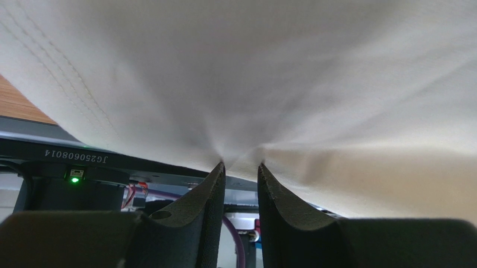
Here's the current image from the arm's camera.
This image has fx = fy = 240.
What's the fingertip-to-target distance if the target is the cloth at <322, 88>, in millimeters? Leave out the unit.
76

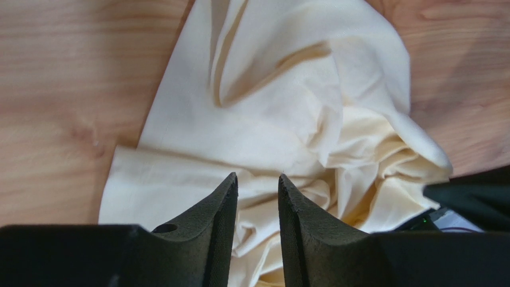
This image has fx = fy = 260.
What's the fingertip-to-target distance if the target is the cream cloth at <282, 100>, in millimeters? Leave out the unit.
69

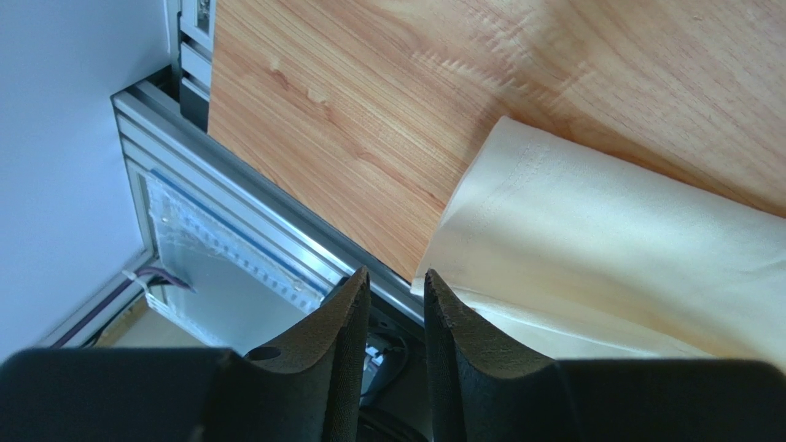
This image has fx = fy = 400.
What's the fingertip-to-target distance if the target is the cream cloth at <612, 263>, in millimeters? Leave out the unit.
105

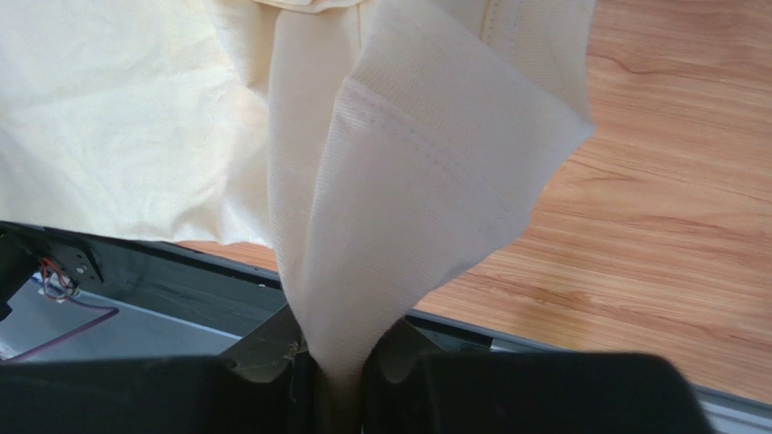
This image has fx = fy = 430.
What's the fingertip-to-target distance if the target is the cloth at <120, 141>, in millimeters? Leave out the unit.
273

